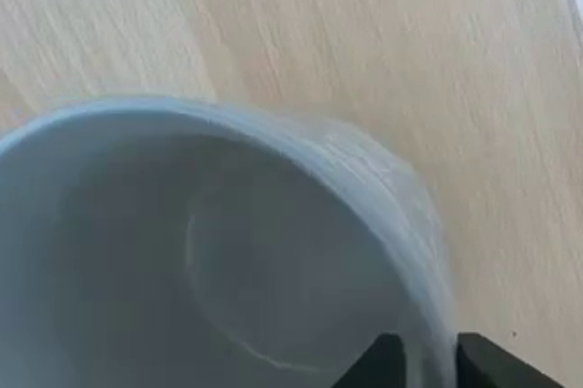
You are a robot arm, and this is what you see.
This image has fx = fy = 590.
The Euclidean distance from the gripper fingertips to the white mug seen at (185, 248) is 3.8 in.
